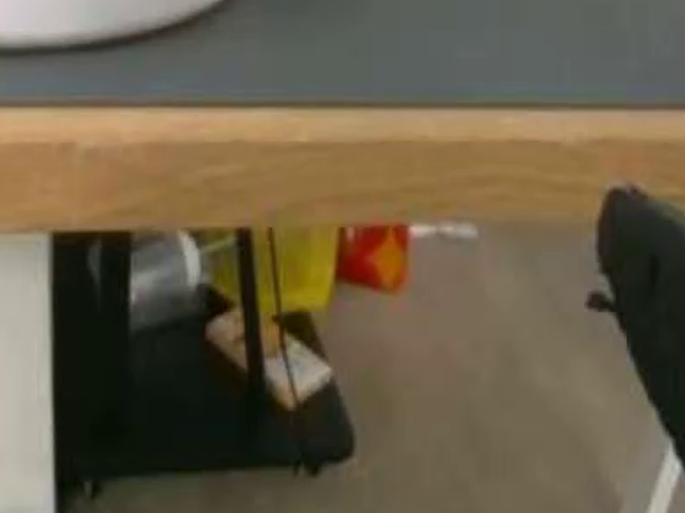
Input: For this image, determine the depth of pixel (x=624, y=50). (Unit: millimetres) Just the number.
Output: 351
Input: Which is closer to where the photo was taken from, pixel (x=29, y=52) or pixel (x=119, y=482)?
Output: pixel (x=29, y=52)
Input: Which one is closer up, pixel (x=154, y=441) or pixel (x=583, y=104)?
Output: pixel (x=583, y=104)
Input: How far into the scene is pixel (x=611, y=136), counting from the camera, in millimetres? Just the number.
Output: 292
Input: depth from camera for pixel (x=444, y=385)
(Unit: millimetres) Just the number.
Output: 1566
